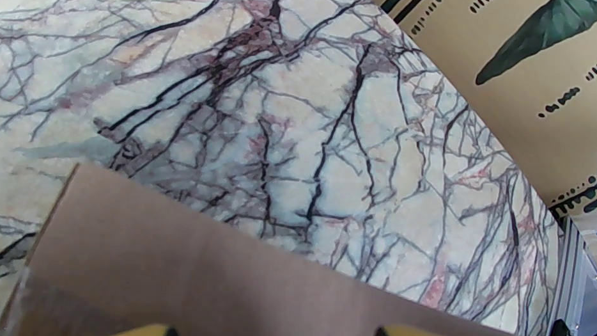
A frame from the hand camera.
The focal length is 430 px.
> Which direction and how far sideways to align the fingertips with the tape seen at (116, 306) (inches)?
Left: 1.4 inches.
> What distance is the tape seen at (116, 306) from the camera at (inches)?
3.8 inches.
